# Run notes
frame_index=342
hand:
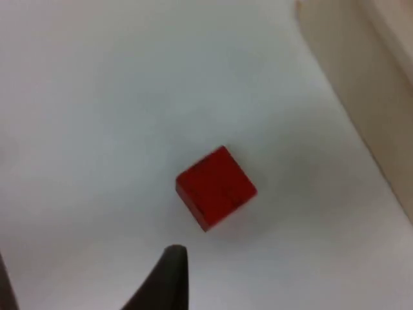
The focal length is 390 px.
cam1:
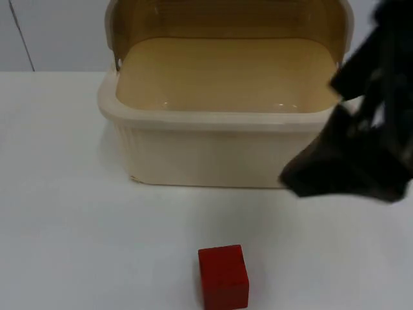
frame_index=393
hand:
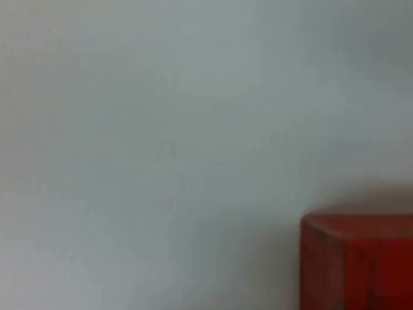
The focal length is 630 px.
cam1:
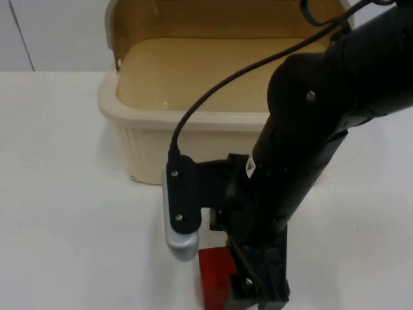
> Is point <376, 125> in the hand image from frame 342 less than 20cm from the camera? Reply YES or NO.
NO
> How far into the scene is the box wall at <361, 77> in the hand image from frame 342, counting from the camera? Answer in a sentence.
The range from the camera to the box wall at <361, 77> in the hand image from frame 342 is 33.7cm.
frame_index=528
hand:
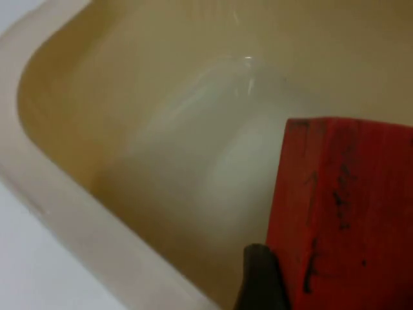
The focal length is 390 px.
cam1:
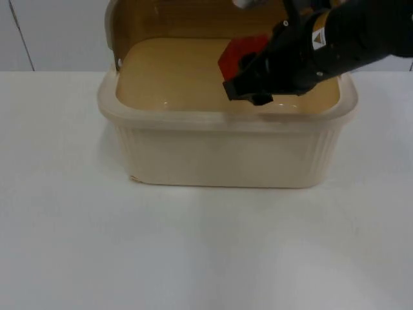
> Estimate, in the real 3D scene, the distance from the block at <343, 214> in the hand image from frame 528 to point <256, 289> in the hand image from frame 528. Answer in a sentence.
distance from the block at <343, 214> in the hand image from frame 528 to point <256, 289> in the hand image from frame 528 is roughly 2.5cm
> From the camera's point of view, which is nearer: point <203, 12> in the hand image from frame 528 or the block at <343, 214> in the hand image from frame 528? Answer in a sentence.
Between point <203, 12> in the hand image from frame 528 and the block at <343, 214> in the hand image from frame 528, the lens is nearest to the block at <343, 214> in the hand image from frame 528.
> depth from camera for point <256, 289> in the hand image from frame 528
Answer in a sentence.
Seen from the camera, point <256, 289> in the hand image from frame 528 lies at a depth of 8.7cm.
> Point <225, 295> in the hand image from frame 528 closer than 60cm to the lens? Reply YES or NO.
YES
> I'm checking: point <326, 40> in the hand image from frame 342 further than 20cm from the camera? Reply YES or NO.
YES
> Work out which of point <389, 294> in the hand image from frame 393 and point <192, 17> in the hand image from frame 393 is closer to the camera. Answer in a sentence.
Comparing point <389, 294> in the hand image from frame 393 and point <192, 17> in the hand image from frame 393, the smaller distance from the camera belongs to point <389, 294> in the hand image from frame 393.
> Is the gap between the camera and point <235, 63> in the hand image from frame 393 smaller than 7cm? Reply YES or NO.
NO
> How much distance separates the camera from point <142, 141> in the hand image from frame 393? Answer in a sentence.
The scene depth at point <142, 141> in the hand image from frame 393 is 16.6cm.
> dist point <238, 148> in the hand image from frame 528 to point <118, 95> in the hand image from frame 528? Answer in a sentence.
The estimated distance from point <118, 95> in the hand image from frame 528 to point <238, 148> in the hand image from frame 528 is 10.6cm.
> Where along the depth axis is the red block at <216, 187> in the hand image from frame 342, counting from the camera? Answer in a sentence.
The red block at <216, 187> in the hand image from frame 342 lies at roughly 30.3cm from the camera.
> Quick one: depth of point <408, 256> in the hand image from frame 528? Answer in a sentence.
Point <408, 256> in the hand image from frame 528 lies at roughly 8.6cm from the camera.
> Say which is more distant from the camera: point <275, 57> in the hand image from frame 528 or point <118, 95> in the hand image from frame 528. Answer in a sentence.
Ranking point <275, 57> in the hand image from frame 528 and point <118, 95> in the hand image from frame 528 by depth, the farther comes out as point <275, 57> in the hand image from frame 528.
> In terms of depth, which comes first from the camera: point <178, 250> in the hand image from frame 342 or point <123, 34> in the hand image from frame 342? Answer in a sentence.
In the depth comparison of point <178, 250> in the hand image from frame 342 and point <123, 34> in the hand image from frame 342, the closer one is point <178, 250> in the hand image from frame 342.
